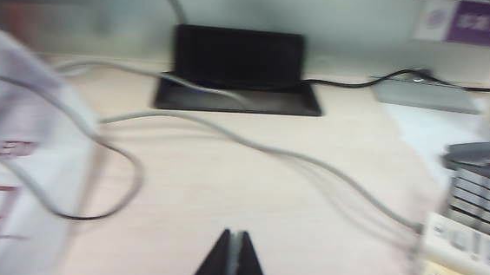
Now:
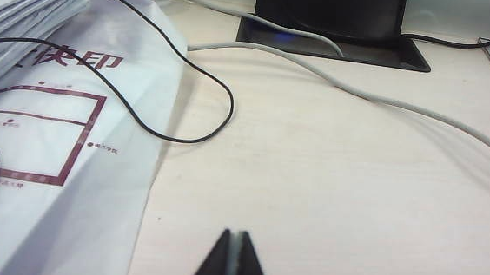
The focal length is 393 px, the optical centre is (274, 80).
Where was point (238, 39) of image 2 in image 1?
[152, 101]
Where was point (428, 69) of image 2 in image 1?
[321, 113]
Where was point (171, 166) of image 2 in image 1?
[79, 243]
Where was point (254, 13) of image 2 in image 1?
[169, 71]
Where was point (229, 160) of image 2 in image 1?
[132, 230]
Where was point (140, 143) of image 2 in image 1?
[49, 227]
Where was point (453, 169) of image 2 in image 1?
[326, 211]
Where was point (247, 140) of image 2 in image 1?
[150, 207]
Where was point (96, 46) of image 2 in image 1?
[9, 134]
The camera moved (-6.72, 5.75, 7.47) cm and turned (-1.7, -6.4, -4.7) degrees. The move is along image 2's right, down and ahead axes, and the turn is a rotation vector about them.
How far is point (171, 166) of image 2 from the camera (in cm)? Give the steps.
In image 1: (79, 243)
Lens distortion: small
Without the rotation = (79, 243) rotated by (1.7, 6.4, 4.7) degrees = (122, 208)
Shift in x = 122 - 171 = -49 px
Pixels from centre = 122 - 274 = -152 px
Depth = (focal length × move right - pixels from centre × move ahead) / shift = (393 × (-6.72) - (-152) × 7.47) / (-49) = (-2640.96 - (-1135.44)) / (-49) = -1505.52 / (-49) = 30.7 cm
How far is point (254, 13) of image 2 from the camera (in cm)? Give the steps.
In image 1: (169, 71)
Lens distortion: small
Without the rotation = (169, 71) rotated by (1.7, 6.4, 4.7) degrees = (216, 53)
Shift in y = 53 - 13 = 40 px
Pixels from centre = 53 - 80 = -27 px
Depth = (focal length × move down - pixels from centre × move ahead) / shift = (393 × 5.75 - (-27) × 7.47) / 40 = (2259.75 - (-201.69)) / 40 = 2461.44 / 40 = 61.5 cm
